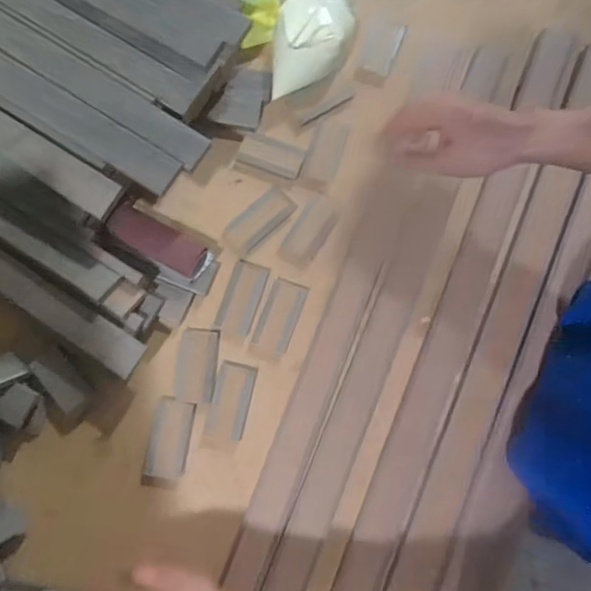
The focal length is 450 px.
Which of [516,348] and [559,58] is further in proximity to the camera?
[559,58]

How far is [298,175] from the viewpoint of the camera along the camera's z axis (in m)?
0.552

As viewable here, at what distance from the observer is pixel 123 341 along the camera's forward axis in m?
0.458

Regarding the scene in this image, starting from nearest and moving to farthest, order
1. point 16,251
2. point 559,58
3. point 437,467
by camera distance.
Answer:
point 16,251 < point 437,467 < point 559,58

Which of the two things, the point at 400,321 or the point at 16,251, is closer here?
the point at 16,251

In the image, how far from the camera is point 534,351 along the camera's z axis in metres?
0.525

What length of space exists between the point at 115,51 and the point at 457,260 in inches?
18.08

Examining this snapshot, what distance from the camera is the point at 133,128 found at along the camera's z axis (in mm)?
450

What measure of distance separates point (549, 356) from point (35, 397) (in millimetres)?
552

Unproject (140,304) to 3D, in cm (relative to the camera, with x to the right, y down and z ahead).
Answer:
(-17.1, 1.0, 47.4)

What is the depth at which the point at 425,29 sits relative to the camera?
60.3 cm

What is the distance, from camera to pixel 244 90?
0.561 meters

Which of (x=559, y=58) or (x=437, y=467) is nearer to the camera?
(x=437, y=467)

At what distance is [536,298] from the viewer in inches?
21.11

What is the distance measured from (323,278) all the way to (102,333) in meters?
0.256

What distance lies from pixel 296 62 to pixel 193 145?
0.183 m

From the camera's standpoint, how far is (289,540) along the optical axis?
17.90 inches

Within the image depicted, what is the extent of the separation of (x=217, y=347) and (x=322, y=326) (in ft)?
0.409

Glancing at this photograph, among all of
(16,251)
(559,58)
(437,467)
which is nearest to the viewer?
(16,251)

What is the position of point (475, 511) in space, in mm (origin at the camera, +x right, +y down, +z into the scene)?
(183, 225, 490)

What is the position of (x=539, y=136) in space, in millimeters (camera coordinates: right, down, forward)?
(218, -145, 438)

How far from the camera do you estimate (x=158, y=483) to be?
1.536 ft

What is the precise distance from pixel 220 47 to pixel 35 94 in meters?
0.211
